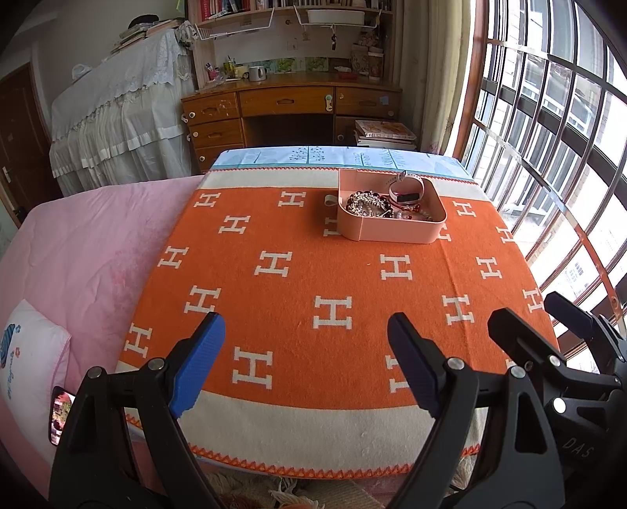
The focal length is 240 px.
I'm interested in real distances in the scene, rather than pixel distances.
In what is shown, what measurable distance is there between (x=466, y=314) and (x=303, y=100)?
1194mm

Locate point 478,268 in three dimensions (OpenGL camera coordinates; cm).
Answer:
(27.5, -3.6, -31.5)

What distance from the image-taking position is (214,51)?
3.979 ft

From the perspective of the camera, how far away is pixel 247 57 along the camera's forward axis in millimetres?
1287

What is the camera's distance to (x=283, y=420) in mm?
201

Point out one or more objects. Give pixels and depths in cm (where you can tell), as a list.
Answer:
- orange blanket (314,274): 32.6 cm
- pale pink watch (408,192): 42.8 cm
- pink bed cover (78,255)
- pink tray (392,231): 34.5 cm
- wooden desk (290,106): 110.3 cm

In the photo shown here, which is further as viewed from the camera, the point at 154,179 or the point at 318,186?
the point at 154,179

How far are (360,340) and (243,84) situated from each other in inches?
53.46

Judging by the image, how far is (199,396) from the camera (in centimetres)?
21.4

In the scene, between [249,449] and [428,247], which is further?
[428,247]

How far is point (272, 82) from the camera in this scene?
3.532 ft

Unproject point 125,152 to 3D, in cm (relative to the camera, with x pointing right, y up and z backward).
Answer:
(-117.3, 60.9, -114.4)

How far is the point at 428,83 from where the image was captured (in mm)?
710

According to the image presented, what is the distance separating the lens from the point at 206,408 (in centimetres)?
20.6

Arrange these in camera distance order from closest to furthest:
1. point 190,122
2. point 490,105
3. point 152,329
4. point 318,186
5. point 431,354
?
point 431,354, point 152,329, point 318,186, point 490,105, point 190,122

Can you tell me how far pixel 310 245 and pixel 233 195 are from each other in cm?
20.7

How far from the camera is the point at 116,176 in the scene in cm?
125.2

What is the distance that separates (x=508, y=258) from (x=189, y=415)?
539 mm
